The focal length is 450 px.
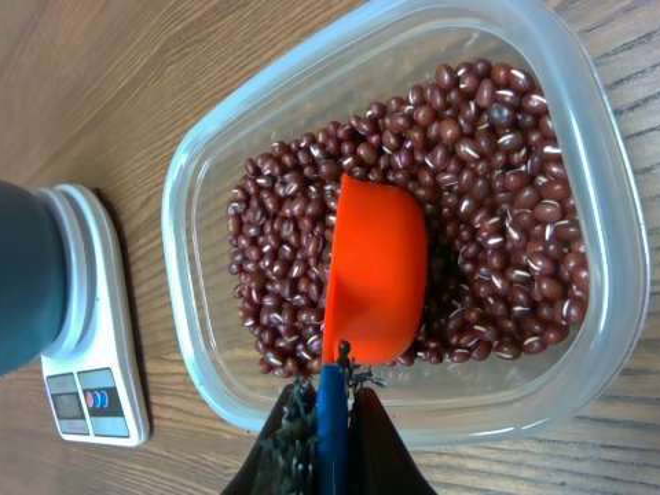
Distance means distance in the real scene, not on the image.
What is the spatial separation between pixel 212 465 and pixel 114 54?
32.4cm

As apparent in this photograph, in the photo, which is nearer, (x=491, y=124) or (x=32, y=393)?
(x=491, y=124)

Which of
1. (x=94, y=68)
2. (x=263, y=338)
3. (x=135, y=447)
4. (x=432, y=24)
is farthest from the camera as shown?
(x=94, y=68)

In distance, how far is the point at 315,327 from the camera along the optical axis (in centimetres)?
16.5

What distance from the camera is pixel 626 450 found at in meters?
0.14

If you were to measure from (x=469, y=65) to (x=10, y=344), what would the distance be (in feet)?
1.11

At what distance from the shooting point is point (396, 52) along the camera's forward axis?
12.3 cm

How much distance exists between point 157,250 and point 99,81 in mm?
170

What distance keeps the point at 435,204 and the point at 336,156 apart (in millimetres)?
39

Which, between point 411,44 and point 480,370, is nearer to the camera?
point 411,44

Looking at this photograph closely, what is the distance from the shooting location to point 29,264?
0.31 m

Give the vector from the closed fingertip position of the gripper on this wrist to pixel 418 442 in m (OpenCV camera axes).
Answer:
(0.021, 0.017, 0.023)

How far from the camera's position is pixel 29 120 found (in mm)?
498

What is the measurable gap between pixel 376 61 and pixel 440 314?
84mm

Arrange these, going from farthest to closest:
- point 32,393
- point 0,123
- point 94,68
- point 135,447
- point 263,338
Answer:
point 0,123
point 32,393
point 94,68
point 135,447
point 263,338

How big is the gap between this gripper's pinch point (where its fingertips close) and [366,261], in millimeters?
45

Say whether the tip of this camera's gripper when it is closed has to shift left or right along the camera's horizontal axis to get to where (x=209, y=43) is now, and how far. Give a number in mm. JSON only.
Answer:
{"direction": "left", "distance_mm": 79}

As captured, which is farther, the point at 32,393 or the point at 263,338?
the point at 32,393

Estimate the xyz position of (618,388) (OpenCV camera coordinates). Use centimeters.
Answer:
(9.7, 4.7, 14.6)

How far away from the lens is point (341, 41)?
12.3 cm

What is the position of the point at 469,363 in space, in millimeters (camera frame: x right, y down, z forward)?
(48, 40, 151)

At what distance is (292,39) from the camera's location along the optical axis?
0.24 m

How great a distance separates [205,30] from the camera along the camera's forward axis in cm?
28.7

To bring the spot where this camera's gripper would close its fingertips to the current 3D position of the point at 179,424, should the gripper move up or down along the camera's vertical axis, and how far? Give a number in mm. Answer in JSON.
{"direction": "down", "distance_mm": 91}

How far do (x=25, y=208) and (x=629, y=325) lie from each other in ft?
1.21

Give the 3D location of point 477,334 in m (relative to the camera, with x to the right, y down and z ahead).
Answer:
(0.047, 0.028, 0.141)

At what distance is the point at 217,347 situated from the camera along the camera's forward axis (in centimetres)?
17.7
